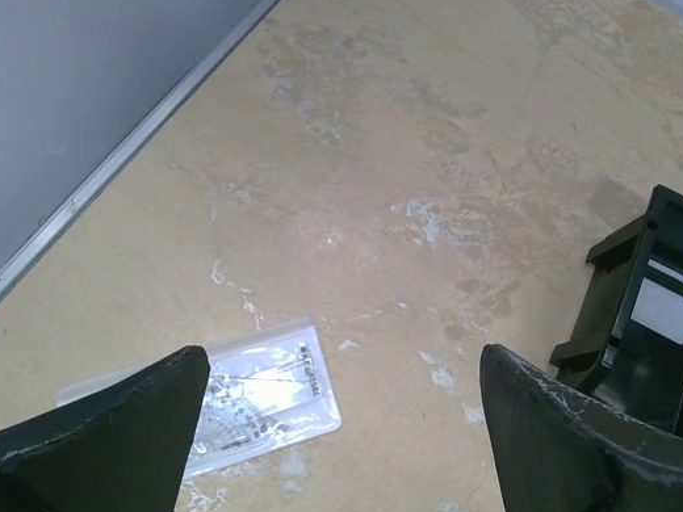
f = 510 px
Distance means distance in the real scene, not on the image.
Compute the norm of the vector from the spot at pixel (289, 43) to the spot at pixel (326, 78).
about 46mm

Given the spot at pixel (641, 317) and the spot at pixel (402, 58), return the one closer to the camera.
the spot at pixel (641, 317)

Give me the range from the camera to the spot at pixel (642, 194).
about 431mm

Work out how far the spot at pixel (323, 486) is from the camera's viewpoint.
about 340mm

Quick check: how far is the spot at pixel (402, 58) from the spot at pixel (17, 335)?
about 371mm

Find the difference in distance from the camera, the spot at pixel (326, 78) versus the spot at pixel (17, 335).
about 85mm

